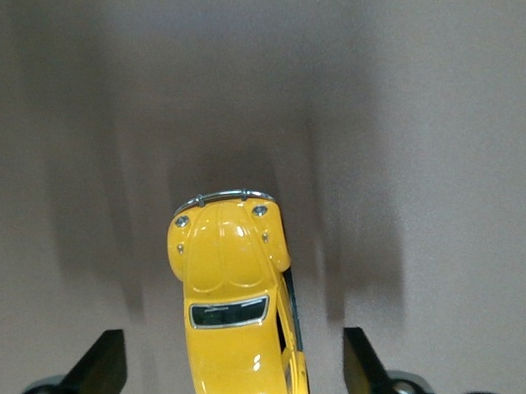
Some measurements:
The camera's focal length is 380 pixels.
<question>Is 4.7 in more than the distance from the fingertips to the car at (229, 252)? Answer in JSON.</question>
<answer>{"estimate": true}</answer>
